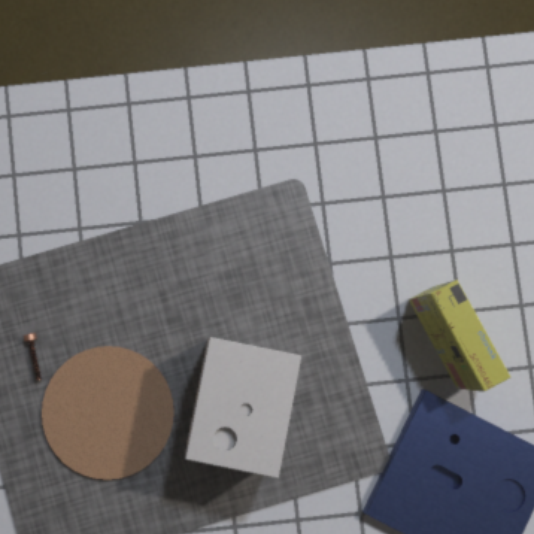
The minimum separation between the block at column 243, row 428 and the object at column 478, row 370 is 10 centimeters.
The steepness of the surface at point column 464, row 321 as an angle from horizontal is 0 deg.
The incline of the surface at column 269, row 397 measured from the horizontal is 0 deg.
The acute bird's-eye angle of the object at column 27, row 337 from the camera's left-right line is 77 deg.
